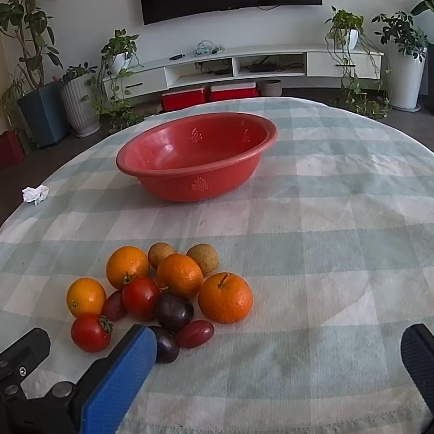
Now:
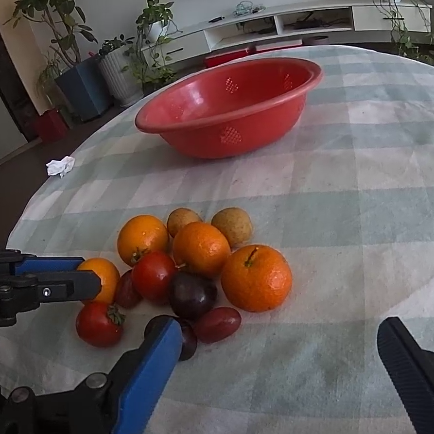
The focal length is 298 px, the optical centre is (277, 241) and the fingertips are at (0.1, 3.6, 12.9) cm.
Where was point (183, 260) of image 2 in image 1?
[166, 284]
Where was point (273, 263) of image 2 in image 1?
[239, 286]
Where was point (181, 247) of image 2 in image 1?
[165, 273]
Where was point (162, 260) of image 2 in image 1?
[148, 283]
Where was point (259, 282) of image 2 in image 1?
[229, 299]
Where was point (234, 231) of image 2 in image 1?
[205, 262]
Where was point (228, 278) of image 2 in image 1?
[204, 297]
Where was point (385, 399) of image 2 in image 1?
[328, 385]
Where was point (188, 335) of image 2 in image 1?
[173, 343]
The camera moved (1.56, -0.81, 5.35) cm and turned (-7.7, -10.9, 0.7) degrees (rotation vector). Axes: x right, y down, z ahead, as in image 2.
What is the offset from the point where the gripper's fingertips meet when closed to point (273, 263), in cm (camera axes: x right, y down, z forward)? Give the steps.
Same point in image 1: (239, 286)
Lens distortion: small
Corrected for the turn = (239, 286) rotated by (7.7, 10.9, -0.7) degrees = (296, 245)
Parallax in x = 296 - 273 = 23 px
Pixels from centre = 296 - 277 = 19 px
Depth = (focal length · move right - pixels from centre · move ahead) / parallax = (298 · 1.56 - 19 · 5.35) / 23 = (464.88 - 101.65) / 23 = 363.23 / 23 = 15.8 cm
Right of the camera = (x - centre x) · depth / focal length = (273 - 277) · 15.8 / 298 = -0.2 cm
Down from the camera = (y - centre y) · depth / focal length = (263 - 241) · 15.8 / 298 = 1.2 cm
Offset = (right, down, depth) - fingertips = (-0.2, 1.2, 15.8) - (0.1, 3.6, 12.9) = (-0.3, -2.4, 2.9) cm
Between the fingers? no
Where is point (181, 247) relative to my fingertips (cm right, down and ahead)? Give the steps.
Same point in image 1: (165, 273)
Lens distortion: too large to triangulate
Estimated depth ≈ 17.6 cm
Right of the camera ≈ -5.9 cm
Down from the camera ≈ 0.3 cm
Offset = (right, down, depth) - fingertips = (-5.9, 0.3, 17.6) - (0.1, 3.6, 12.9) = (-6.0, -3.3, 4.7) cm
Between the fingers? no
